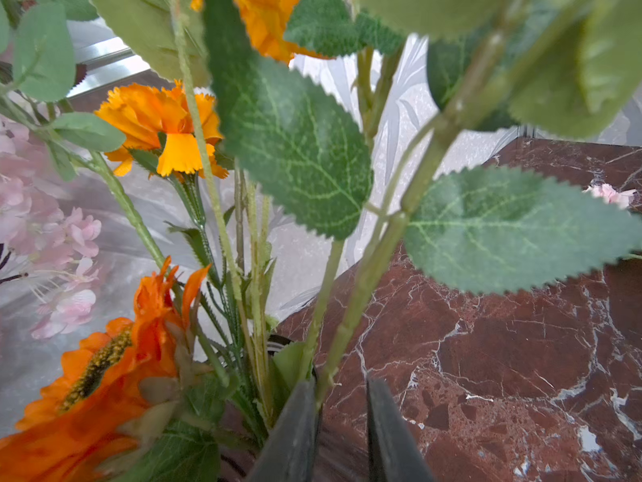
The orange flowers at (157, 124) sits 16 cm from the camera.
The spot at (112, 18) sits 14 cm from the camera.
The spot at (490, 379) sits 30 cm from the camera.
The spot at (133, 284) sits 38 cm from the camera.
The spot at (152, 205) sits 36 cm from the camera.
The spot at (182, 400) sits 11 cm from the camera.
